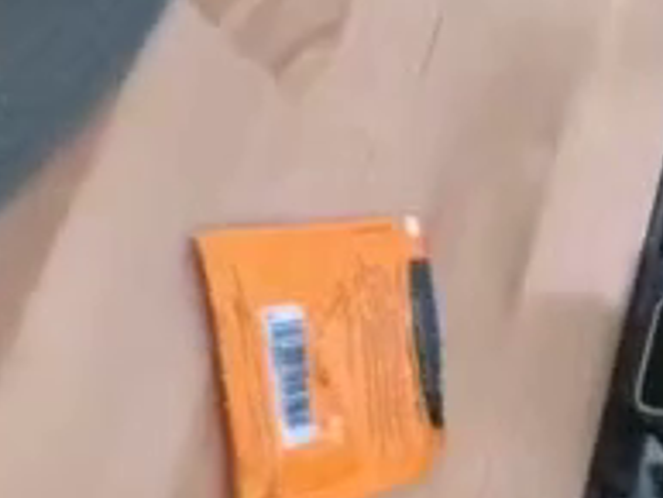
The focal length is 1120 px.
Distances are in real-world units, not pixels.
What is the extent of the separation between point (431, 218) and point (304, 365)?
64mm

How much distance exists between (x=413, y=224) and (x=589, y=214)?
0.288 ft

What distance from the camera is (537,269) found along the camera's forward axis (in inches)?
12.92

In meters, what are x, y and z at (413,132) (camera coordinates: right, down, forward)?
(0.021, -0.029, 0.291)

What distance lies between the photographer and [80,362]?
211 millimetres

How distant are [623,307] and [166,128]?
189 millimetres

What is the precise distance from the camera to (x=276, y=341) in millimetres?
245

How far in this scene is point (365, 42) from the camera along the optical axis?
28.0 centimetres

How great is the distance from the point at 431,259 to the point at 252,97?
2.77 inches

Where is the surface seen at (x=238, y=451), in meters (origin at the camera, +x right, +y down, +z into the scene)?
(-0.020, 0.043, 0.234)

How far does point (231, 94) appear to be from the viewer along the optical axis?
0.808 feet

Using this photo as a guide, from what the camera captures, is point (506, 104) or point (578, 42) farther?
point (578, 42)

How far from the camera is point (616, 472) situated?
0.34 metres

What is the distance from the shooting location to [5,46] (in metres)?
0.20

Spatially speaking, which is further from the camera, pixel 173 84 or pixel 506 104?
pixel 506 104

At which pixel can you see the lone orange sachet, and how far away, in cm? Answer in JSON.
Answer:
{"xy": [328, 376], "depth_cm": 25.6}

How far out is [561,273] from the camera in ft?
1.11
